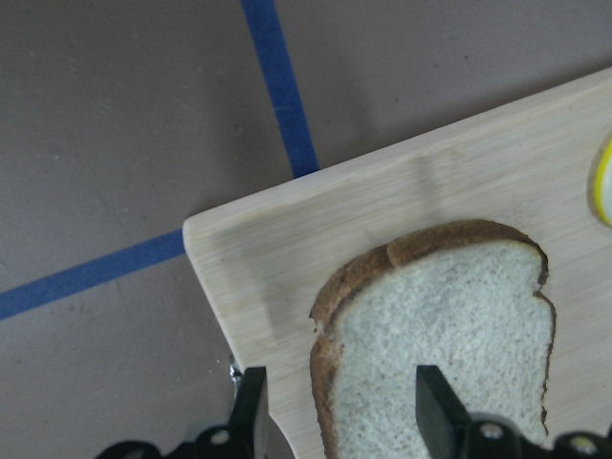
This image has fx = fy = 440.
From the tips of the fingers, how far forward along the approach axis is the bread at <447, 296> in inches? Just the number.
0.5
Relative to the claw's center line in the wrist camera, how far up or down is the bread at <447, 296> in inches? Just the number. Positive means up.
1.2
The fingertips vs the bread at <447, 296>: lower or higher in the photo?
lower
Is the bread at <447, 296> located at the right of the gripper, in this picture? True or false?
true
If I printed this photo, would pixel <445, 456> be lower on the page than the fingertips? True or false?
true
